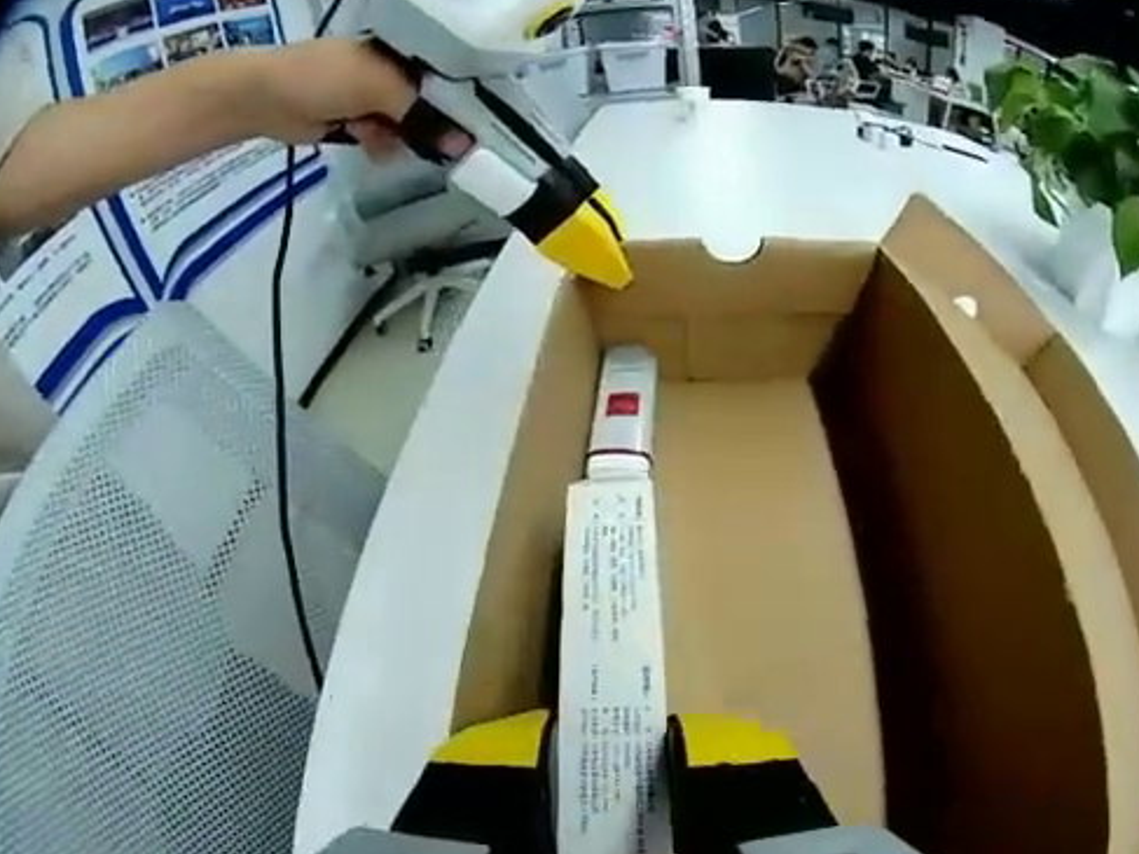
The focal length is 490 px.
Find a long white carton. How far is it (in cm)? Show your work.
Pixel: (616, 623)
Endpoints: (560, 680), (663, 676)
Apparent span = sqrt((663 - 560)**2 + (680 - 676)**2) = 103 px
Real span ~ 2.6 cm
Distance = focal length * real span / apparent span = 490 * 2.6 / 103 = 12.4 cm
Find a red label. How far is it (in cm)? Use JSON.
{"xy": [623, 391], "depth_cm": 23.1}
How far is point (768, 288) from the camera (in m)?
0.220
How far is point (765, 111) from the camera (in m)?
0.906
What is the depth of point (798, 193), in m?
0.474
